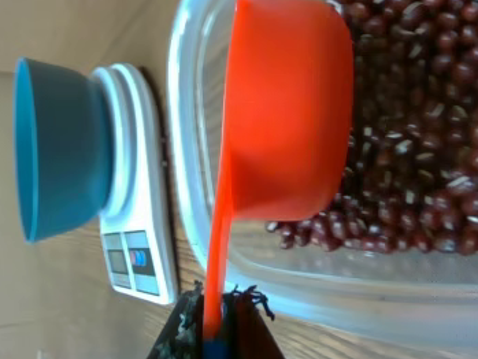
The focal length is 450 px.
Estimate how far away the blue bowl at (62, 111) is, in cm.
37.9
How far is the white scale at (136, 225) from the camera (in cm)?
40.4
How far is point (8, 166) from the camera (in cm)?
108.7
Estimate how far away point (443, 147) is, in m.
0.127
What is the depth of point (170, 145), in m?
0.369
